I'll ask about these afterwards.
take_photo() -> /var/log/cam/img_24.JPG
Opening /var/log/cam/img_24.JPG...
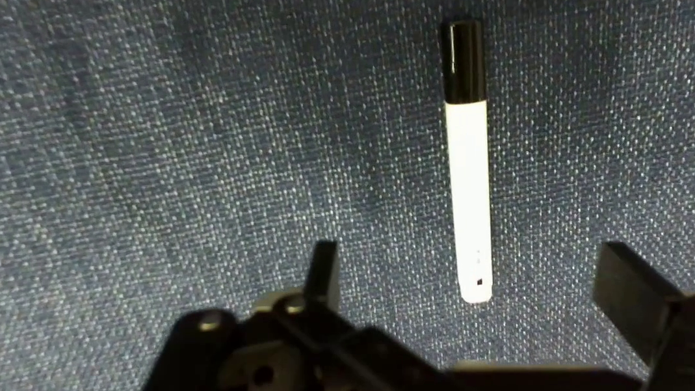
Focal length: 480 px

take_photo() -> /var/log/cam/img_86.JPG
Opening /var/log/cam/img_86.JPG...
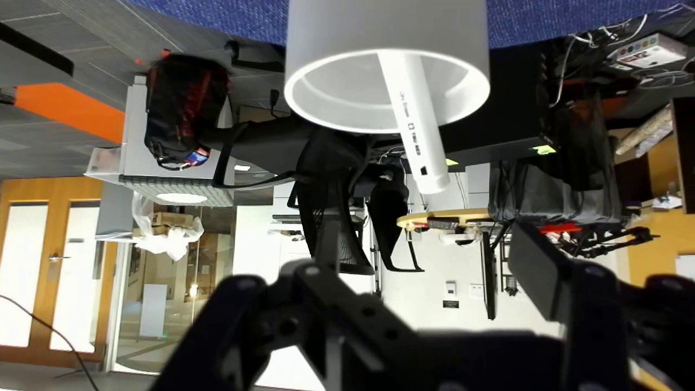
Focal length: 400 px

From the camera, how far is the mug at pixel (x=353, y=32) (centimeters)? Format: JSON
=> {"value_cm": 13.4}
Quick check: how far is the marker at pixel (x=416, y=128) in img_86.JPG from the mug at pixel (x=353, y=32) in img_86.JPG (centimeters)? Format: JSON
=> {"value_cm": 6.8}
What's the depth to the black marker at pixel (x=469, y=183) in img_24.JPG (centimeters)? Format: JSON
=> {"value_cm": 22.3}
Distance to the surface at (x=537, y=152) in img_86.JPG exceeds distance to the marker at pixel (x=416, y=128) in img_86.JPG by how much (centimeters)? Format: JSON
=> {"value_cm": 135.0}
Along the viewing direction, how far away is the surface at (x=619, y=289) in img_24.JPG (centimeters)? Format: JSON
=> {"value_cm": 13.8}
